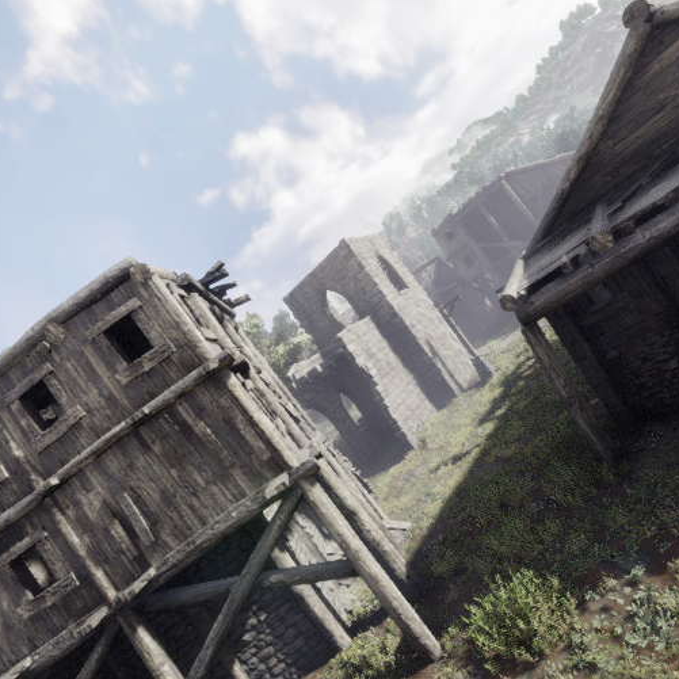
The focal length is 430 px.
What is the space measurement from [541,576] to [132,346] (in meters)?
10.8

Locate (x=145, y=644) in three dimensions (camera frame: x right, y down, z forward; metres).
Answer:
(-3.96, 6.23, 8.13)

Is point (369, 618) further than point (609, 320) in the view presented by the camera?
No

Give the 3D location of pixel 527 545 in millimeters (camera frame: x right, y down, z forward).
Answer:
(4099, 4529, 9358)

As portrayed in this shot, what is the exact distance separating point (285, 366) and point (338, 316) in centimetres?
612

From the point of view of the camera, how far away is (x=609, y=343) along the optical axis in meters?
11.7

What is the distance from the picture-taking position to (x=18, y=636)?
8176mm

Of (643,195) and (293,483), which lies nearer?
(293,483)

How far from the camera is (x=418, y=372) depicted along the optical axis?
26.1 m

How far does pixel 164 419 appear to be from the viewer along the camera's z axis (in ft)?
28.5

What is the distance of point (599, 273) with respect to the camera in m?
9.43

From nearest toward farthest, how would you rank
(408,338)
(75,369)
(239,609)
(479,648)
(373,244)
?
(479,648)
(239,609)
(75,369)
(408,338)
(373,244)

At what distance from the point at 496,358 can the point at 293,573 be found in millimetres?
23432

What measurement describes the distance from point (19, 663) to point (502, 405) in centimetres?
1870

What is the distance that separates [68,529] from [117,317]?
4544 millimetres

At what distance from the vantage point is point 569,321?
12.0m

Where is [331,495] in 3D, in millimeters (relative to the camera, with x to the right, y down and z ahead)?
(-222, 3983, 10708)

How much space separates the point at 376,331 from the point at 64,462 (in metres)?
18.8

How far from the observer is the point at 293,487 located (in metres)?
8.64

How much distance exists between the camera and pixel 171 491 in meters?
8.60

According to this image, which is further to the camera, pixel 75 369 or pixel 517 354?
pixel 517 354

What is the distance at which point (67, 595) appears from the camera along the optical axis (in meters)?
8.32

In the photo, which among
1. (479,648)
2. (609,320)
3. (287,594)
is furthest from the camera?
(609,320)
